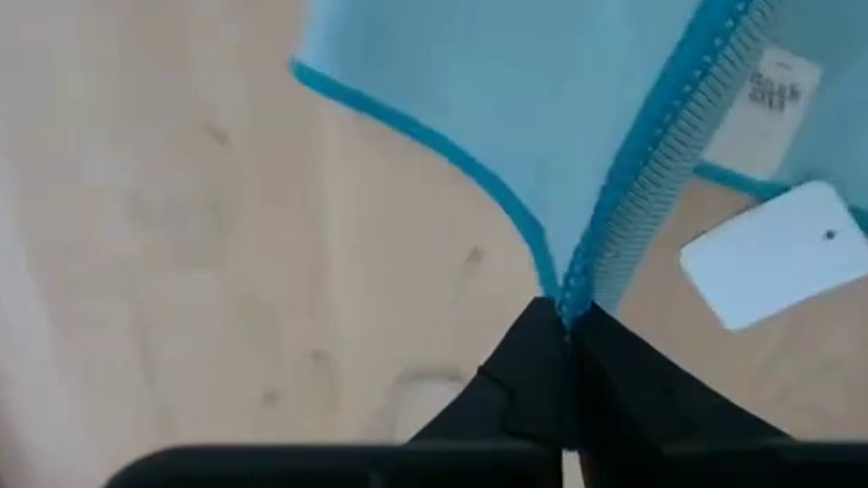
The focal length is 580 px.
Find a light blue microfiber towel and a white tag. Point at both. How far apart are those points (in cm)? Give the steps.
Light blue microfiber towel: at (559, 33), depth ~ 16.8 cm
White tag: at (749, 143), depth ~ 17.0 cm
Gap in the image plane ~ 6.4 cm
Depth gap = 17.0 - 16.8 = 0.2 cm
Straight-line distance = sqrt(gap in the image plane**2 + depth gap**2) = sqrt(6.4**2 + 0.2**2) = 6.4 cm
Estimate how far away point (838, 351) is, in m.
0.187
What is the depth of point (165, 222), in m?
0.224
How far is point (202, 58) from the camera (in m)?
0.195
